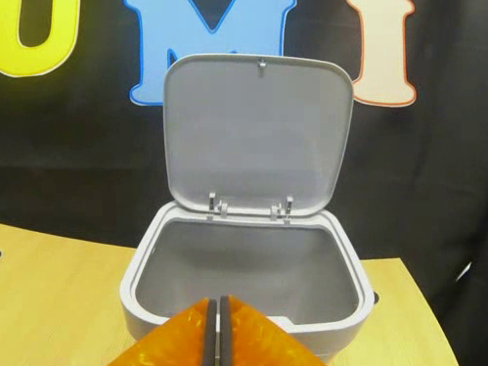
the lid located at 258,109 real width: 19.3 cm
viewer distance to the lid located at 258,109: 30.1 cm
